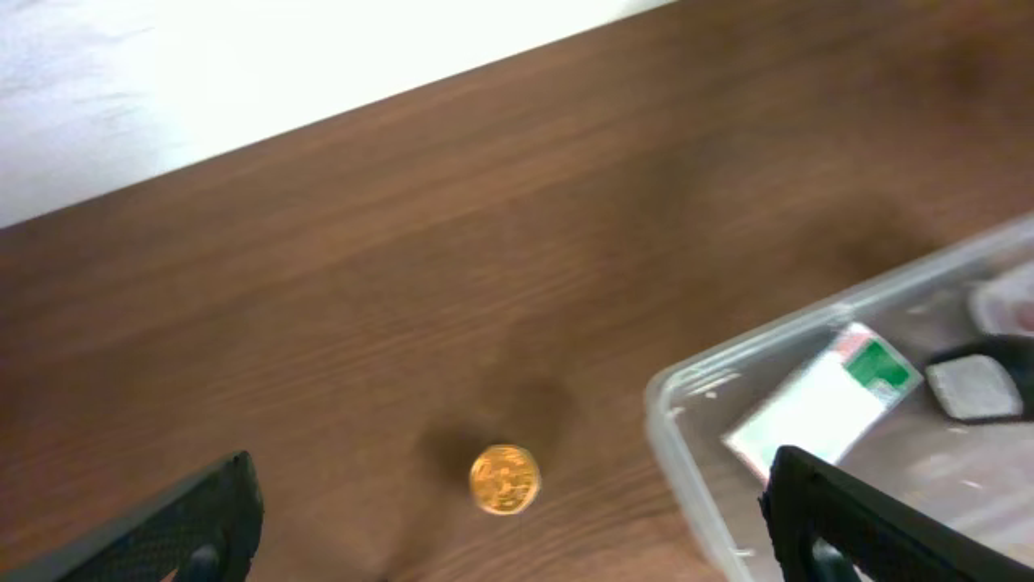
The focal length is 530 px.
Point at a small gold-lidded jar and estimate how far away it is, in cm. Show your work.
Location: (504, 471)
Opposite edges: (470, 480), (540, 480)
Apparent span = 540 - 470 = 70 px
Physical span: about 4.2 cm
Distance from the camera = focal length * physical span / apparent span = 530 * 4.2 / 70 = 31.8 cm
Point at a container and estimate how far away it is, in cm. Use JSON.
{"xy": [954, 469], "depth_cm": 34.5}
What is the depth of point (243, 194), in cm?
47.3
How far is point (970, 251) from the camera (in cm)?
30.0
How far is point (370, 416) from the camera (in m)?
0.39
